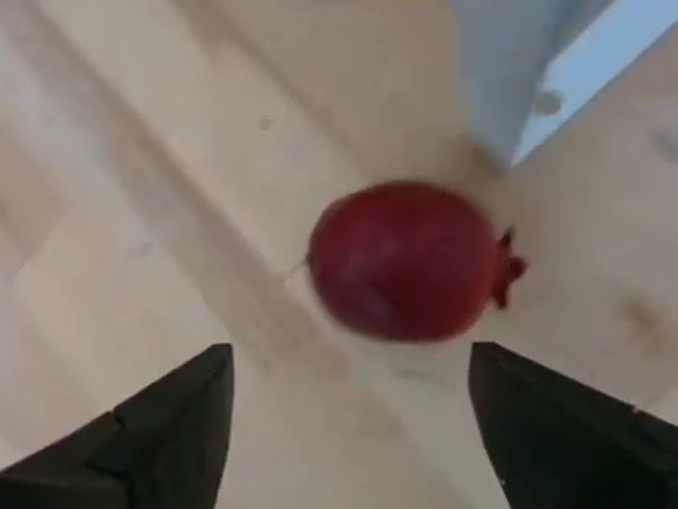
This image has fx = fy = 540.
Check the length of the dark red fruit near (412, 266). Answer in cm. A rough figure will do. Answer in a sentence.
The maximum extent of the dark red fruit near (412, 266) is roughly 6 cm.

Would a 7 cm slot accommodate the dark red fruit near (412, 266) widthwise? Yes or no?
yes

